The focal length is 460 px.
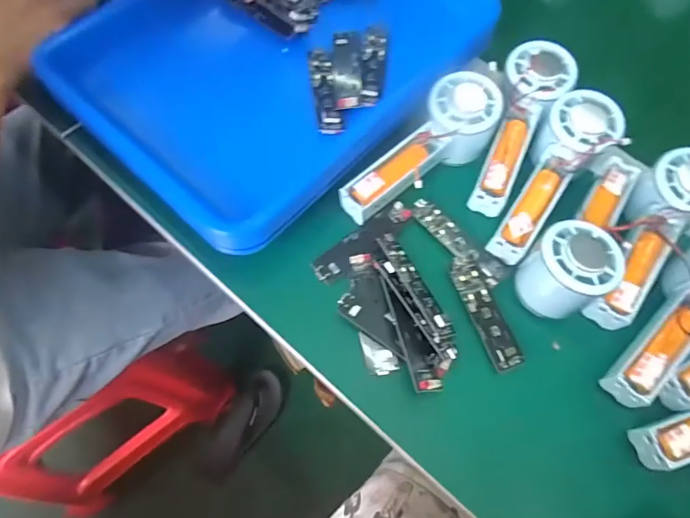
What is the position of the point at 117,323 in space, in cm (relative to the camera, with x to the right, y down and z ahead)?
(-25.3, 7.2, 51.9)

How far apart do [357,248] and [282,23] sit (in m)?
0.215

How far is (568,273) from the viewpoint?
30.4 cm

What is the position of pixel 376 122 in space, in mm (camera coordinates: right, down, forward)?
(27, -113, 379)

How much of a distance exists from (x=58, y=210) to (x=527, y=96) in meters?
0.598

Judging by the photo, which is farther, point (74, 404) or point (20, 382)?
point (74, 404)

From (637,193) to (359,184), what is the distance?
9.17 inches

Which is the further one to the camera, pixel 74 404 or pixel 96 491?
pixel 96 491

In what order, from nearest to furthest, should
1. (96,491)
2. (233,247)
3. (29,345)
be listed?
(233,247) → (29,345) → (96,491)

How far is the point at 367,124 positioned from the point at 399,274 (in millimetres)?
128

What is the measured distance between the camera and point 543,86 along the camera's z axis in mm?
376

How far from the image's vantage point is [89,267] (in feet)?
1.691

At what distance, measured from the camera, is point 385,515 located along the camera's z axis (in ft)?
1.483

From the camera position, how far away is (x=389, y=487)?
479mm

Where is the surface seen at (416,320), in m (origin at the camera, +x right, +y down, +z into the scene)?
(0.053, 0.045, 0.335)

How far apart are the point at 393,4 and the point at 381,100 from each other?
0.368 feet

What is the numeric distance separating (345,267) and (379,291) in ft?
0.109

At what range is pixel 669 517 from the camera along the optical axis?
0.308 metres

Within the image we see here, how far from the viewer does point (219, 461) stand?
94.4cm

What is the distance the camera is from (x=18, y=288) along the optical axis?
0.491 metres

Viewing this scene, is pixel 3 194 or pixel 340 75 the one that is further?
pixel 3 194

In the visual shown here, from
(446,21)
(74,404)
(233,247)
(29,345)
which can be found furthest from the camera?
(74,404)

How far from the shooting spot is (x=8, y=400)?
1.601 feet
